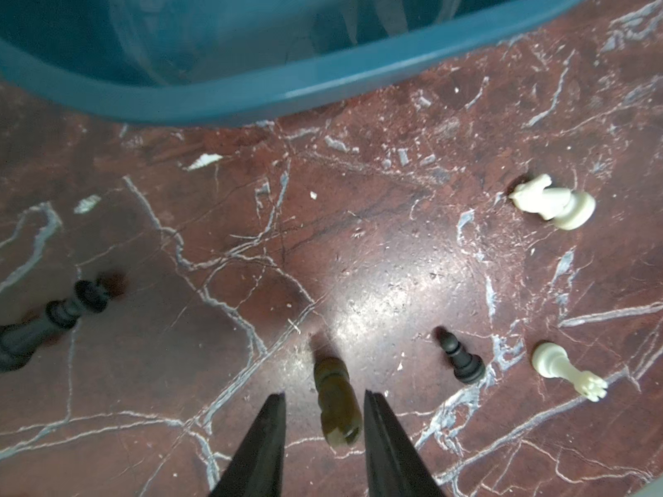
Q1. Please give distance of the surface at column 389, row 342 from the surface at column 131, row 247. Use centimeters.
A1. Measured in 3D, the distance from the surface at column 389, row 342 to the surface at column 131, row 247 is 12.6 centimeters.

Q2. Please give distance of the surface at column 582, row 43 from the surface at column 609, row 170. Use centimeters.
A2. Measured in 3D, the distance from the surface at column 582, row 43 to the surface at column 609, row 170 is 6.0 centimeters.

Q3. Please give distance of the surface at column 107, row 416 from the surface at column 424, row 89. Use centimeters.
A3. Measured in 3D, the distance from the surface at column 107, row 416 to the surface at column 424, row 89 is 20.1 centimeters.

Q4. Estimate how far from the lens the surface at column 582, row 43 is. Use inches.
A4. Measured from the camera, the surface at column 582, row 43 is 5.2 inches away.

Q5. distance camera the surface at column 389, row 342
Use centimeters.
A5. In camera coordinates, the surface at column 389, row 342 has a depth of 14.3 centimeters.

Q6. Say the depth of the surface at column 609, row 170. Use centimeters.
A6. From the viewpoint of this photo, the surface at column 609, row 170 is 14.7 centimeters away.

